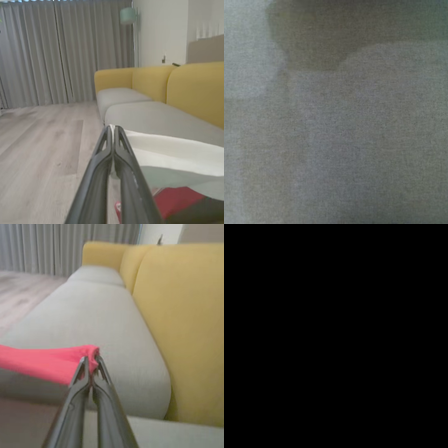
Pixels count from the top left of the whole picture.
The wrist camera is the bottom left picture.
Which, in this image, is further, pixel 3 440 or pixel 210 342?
pixel 210 342

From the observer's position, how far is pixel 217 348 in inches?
14.98

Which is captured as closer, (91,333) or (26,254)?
(91,333)

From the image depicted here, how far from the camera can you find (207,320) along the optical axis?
42.6 centimetres

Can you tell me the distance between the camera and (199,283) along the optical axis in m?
0.49

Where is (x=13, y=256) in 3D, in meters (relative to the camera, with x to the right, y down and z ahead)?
(-1.983, -1.634, 2.949)

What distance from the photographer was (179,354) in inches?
20.14

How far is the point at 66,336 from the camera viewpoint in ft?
1.60

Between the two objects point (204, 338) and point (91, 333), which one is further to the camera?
point (91, 333)

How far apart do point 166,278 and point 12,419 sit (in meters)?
0.74

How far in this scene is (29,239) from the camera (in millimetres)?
2845

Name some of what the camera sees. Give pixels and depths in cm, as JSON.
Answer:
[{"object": "grey sofa seat", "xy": [92, 317], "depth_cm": 63.5}]

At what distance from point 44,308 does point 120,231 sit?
289.8 cm

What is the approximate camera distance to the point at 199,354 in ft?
1.40

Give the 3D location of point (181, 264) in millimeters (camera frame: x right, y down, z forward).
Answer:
(258, -266, 633)

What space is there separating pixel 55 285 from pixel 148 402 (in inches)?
97.15

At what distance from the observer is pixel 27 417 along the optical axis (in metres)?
0.22

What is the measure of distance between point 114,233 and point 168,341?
3.02 meters
